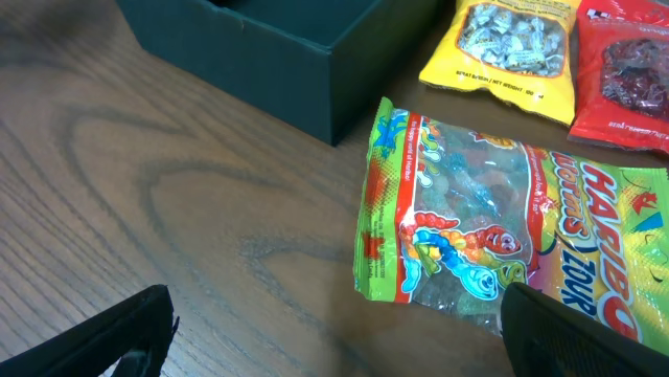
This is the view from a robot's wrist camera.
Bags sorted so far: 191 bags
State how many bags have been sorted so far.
191 bags
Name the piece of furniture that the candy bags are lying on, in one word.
Table
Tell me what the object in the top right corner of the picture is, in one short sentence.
It is a red bag with a clear window showing dark contents.
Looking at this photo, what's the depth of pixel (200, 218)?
approximately 8.4 in
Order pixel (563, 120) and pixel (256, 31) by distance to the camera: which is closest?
pixel (256, 31)
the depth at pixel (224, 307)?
approximately 7.3 in
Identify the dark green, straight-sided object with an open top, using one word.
Box
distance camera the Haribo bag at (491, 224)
approximately 7.1 in
